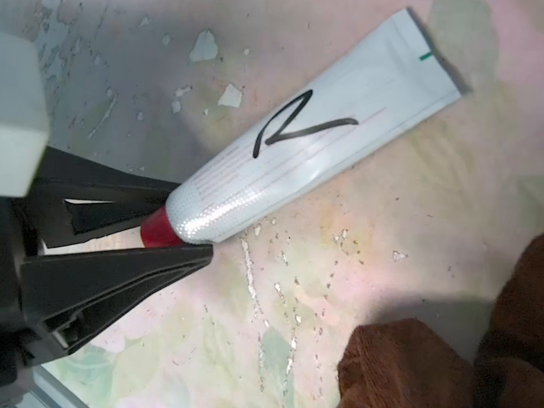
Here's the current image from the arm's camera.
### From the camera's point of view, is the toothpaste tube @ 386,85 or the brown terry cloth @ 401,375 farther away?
The toothpaste tube, by depth.

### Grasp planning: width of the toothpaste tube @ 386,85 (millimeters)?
Around 42 millimeters, I'd say.

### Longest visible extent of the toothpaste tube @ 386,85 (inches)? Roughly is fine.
7 inches.

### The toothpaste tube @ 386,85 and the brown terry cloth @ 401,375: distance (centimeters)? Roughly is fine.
Roughly 12 centimeters in a straight line.

